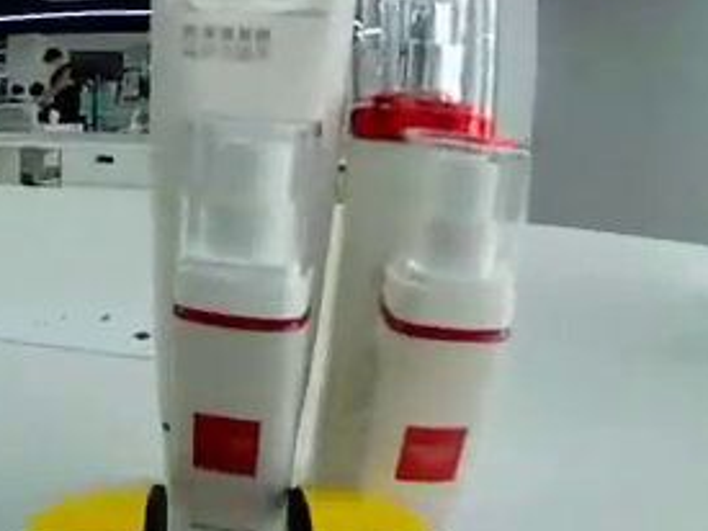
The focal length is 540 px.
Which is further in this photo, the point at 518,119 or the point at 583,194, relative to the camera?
the point at 583,194

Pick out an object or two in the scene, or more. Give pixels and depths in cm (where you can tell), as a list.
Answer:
- long white table (693, 493)
- tall white tube (253, 27): 12.3 cm

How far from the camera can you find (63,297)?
317mm

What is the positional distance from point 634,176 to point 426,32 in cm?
281.3

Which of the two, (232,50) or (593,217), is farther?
(593,217)

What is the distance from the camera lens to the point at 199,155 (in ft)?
0.348

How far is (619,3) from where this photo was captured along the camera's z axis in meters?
2.527

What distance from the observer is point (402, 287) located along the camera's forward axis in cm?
11.4

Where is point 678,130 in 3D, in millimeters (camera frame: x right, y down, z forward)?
(1581, -603, 2190)

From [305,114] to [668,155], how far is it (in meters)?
2.682

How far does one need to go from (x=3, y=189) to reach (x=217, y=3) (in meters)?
0.764

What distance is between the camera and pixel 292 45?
0.127 metres

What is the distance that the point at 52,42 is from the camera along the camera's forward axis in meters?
3.983

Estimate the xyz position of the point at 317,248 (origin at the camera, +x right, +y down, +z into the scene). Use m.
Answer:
(-0.008, -0.004, 0.119)

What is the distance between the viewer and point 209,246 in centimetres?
10.5

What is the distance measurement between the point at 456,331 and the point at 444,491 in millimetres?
41

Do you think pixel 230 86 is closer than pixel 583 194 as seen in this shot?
Yes

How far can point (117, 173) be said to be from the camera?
199.1 cm
